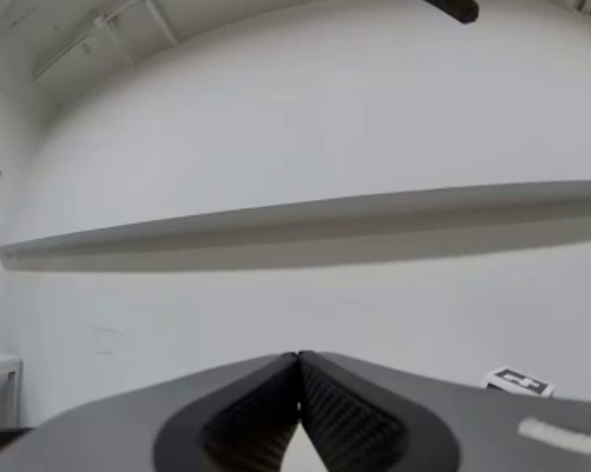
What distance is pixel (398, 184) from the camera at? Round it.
around 66 cm
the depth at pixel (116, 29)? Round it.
around 129 cm
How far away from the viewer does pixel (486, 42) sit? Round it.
around 84 cm
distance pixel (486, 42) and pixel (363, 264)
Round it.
around 122 cm
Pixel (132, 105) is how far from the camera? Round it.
around 126 cm
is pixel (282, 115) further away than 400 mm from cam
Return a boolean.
true
